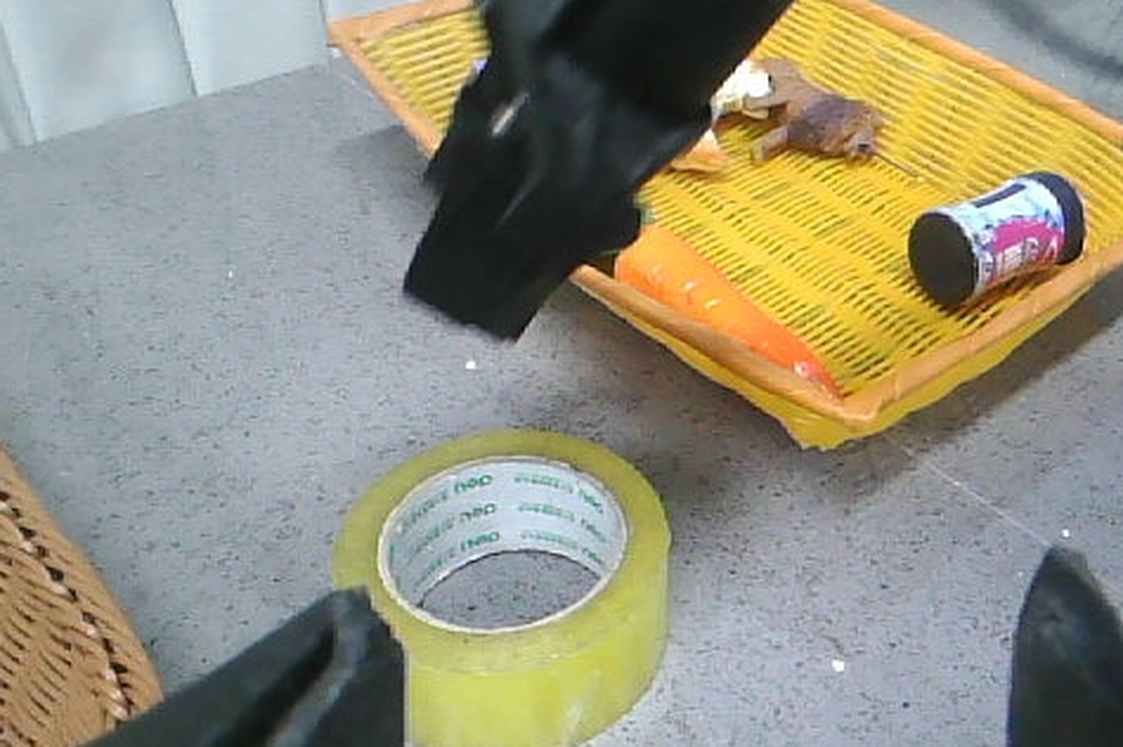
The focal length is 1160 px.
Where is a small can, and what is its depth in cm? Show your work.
Pixel: (996, 235)
Edges: (914, 271), (1084, 207)
Size in the image = sqrt((1084 - 914)**2 + (271 - 207)**2) = 182 px
Real size ~ 8.9 cm
Distance = focal length * real size / size in the image = 1160 * 8.9 / 182 = 56.7 cm
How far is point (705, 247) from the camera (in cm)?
60.6
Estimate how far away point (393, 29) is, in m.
0.622
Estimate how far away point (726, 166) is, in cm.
65.4
